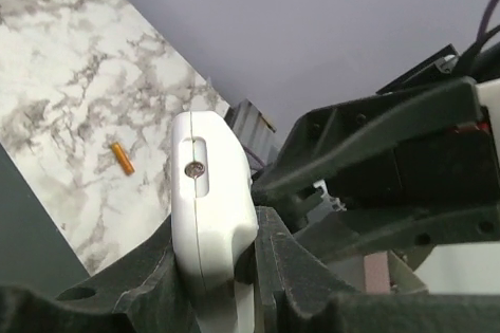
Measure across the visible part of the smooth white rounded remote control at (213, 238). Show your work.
Actual span ≈ 2.0 cm
Edges: (172, 238), (254, 238)
Span in the image = 254 - 172 = 82 px
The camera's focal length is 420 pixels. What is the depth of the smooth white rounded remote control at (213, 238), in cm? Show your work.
Distance from the camera = focal length * actual span / span in the image = 420 * 2.0 / 82 = 10.2 cm
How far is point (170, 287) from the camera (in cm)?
9.3
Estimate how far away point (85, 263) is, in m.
0.411
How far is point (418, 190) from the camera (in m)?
0.240
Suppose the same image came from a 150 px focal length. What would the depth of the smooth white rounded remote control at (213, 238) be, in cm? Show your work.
Distance from the camera = focal length * actual span / span in the image = 150 * 2.0 / 82 = 3.7 cm
